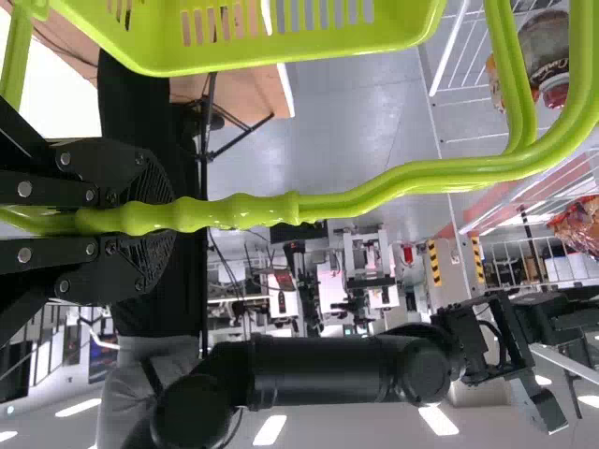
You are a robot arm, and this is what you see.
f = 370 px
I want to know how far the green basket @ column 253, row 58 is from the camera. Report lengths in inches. 13.6
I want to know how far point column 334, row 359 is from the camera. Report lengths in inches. 16.3
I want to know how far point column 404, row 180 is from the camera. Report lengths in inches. 6.4
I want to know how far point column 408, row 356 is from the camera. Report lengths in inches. 16.3
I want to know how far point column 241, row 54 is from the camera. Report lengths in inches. 13.6
